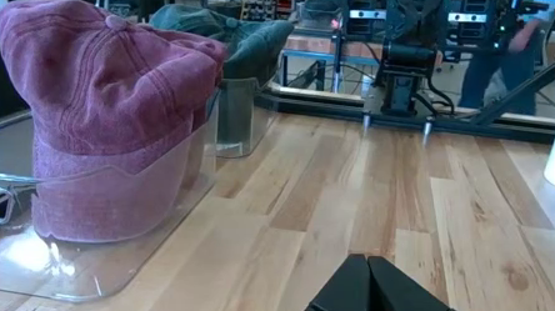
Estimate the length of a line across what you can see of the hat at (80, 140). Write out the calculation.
Physical size ~ 22.3 cm
Opposite edges: (52, 236), (118, 17)
Apparent size = sqrt((118 - 52)**2 + (236 - 17)**2) = 229 px
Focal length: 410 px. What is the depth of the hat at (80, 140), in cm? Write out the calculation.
Distance = focal length * physical size / apparent size = 410 * 22.3 / 229 = 39.9 cm
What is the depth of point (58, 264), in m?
0.349
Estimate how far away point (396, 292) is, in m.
0.082
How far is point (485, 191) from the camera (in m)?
0.523
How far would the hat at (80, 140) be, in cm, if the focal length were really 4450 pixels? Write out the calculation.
Distance = focal length * physical size / apparent size = 4450 * 22.3 / 229 = 433.3 cm
